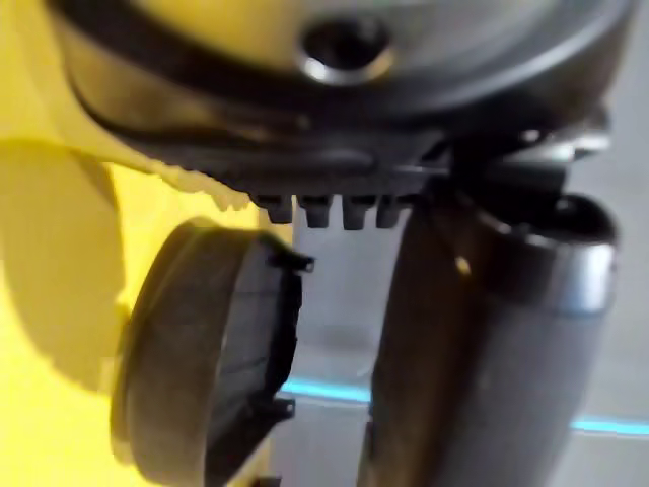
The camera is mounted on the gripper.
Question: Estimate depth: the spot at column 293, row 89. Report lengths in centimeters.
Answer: 4.4

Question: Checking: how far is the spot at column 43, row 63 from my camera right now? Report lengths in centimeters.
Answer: 9.0

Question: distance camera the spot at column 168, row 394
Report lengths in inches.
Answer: 5.2

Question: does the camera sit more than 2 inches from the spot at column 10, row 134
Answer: yes

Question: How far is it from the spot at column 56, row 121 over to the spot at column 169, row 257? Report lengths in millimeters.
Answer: 80

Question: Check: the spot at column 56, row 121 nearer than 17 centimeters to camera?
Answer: yes

